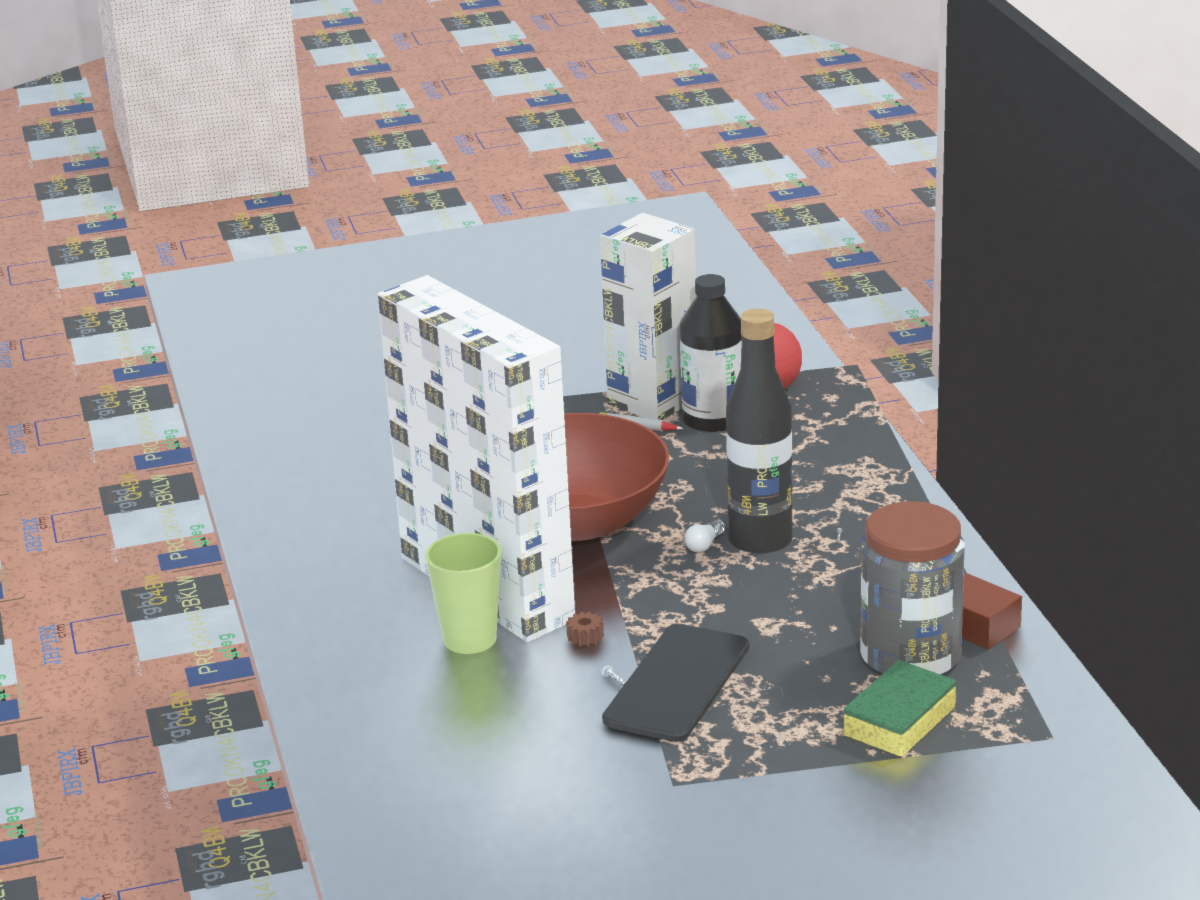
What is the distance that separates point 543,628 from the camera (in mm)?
2314

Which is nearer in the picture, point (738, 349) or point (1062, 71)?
point (738, 349)

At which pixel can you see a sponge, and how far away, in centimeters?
[899,707], 214.7 centimeters

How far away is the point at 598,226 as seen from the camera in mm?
3088

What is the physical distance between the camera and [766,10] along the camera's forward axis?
5.942 meters

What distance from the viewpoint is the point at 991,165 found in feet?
10.158

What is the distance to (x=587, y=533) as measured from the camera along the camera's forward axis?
2.417 metres

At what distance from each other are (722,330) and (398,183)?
8.924 ft

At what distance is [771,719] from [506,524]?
28.7cm

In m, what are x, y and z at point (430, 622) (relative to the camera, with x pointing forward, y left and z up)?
(2.344, 0.152, -0.155)

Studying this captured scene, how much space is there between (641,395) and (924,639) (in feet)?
1.804

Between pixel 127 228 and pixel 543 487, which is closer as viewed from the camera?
pixel 543 487

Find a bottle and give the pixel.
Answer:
(709, 355)

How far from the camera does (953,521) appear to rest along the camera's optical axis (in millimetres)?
2200

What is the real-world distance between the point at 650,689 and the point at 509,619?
0.166 meters

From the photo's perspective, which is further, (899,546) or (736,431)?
(736,431)

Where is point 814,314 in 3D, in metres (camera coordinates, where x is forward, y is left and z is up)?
(4.623, -0.380, 0.240)

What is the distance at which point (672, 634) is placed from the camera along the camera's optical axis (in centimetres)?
229.5

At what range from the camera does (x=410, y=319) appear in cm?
227.9
